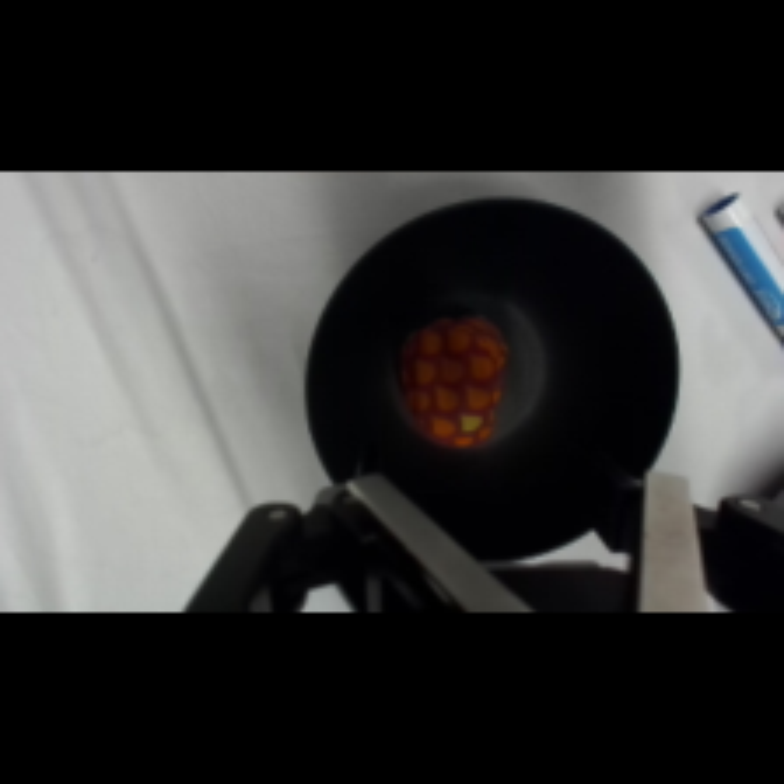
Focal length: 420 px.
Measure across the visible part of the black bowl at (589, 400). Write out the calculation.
Actual size: about 17.1 cm
Edges: (339, 285), (657, 455)
Size in the image = sqrt((657 - 339)^2 + (455 - 285)^2) = 361 px
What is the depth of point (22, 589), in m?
0.278
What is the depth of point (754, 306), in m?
0.250
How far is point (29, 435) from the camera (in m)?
0.256
